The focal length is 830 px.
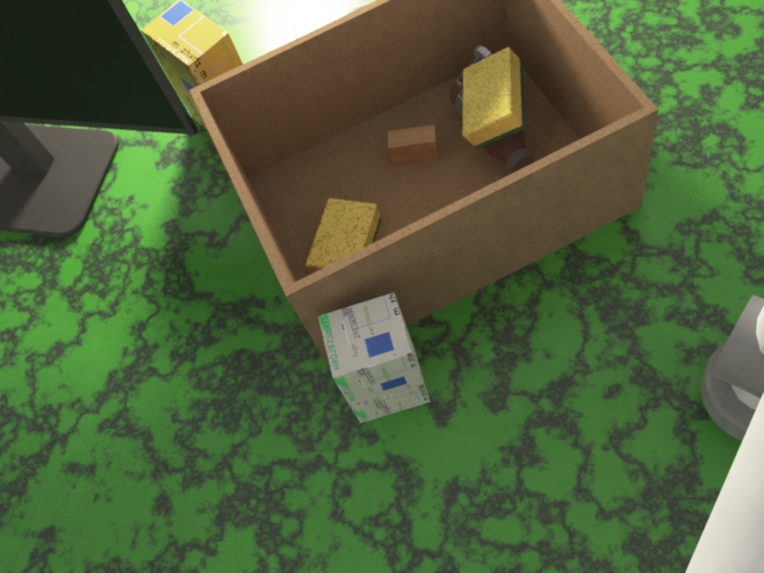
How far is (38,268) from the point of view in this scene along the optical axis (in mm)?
1058

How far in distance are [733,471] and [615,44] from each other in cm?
79.4

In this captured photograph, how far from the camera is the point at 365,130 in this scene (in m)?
1.063

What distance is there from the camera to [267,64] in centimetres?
92.7

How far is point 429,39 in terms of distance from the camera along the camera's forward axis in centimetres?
100.5

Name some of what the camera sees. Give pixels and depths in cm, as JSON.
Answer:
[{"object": "sponge", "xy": [342, 232], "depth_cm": 95.7}, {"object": "box", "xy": [373, 358], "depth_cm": 76.9}]

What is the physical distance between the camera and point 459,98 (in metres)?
1.010

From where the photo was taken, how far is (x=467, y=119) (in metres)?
0.942

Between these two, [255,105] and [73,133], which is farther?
[73,133]

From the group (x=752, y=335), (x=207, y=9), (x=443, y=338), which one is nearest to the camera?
(x=752, y=335)

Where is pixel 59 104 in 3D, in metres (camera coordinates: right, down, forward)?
(-0.368, -0.207, 0.942)

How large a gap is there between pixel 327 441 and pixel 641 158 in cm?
44.2

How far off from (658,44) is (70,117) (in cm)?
72.8

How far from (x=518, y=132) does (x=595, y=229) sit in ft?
0.477

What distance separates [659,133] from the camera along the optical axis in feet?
3.231

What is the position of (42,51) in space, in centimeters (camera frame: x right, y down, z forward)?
(-35.4, -24.4, 85.9)

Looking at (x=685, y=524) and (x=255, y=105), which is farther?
(x=255, y=105)

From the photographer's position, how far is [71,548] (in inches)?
34.36
